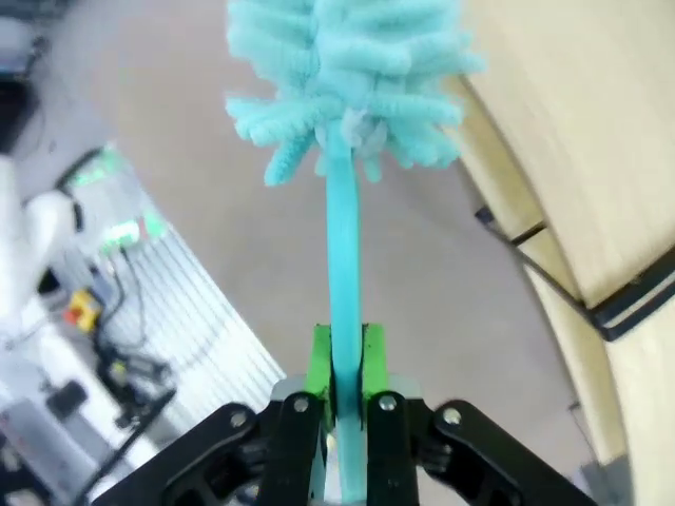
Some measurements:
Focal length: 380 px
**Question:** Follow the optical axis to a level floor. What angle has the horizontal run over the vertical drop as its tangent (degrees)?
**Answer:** 17°

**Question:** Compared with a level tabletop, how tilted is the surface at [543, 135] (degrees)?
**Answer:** 0°

